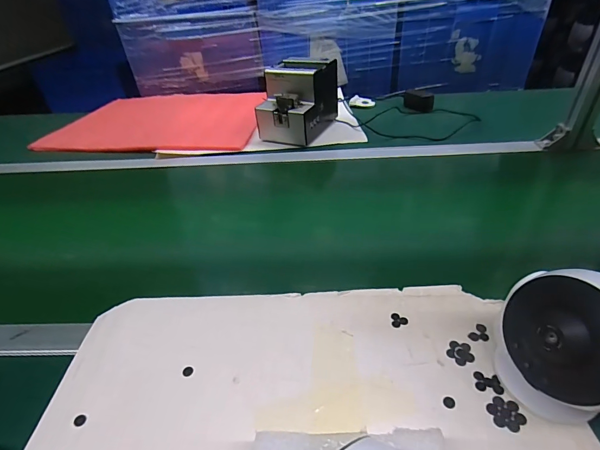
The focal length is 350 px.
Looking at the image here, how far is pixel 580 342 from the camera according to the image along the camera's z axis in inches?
10.50

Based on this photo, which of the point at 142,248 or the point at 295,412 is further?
the point at 142,248

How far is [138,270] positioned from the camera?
59.22 inches

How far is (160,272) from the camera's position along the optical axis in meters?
1.52

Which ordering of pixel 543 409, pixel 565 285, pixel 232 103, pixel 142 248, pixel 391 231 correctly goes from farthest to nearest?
pixel 142 248 > pixel 391 231 > pixel 232 103 > pixel 543 409 > pixel 565 285

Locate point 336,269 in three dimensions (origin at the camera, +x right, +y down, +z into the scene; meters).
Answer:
(0.146, 0.176, 1.385)

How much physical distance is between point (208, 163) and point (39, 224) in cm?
106.5

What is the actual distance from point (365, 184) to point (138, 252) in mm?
996

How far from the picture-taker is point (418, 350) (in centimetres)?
36.4

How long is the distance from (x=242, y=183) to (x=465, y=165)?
77.6cm

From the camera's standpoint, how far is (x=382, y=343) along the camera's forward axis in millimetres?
372

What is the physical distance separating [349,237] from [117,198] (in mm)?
932

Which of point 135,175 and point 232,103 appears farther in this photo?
point 135,175

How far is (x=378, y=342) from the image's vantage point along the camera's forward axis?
1.224ft

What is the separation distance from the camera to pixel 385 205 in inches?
50.94

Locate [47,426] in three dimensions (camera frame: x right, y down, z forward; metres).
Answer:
(-0.238, 0.190, 0.328)

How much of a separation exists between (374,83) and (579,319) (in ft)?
3.25

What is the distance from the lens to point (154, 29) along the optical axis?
102.2cm

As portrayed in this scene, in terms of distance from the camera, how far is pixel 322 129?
0.83 meters

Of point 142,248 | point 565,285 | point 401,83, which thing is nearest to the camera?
point 565,285

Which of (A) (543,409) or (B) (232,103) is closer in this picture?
(A) (543,409)

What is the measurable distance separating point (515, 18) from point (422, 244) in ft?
2.43

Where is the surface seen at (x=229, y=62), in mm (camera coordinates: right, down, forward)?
(-216, -500, 1072)
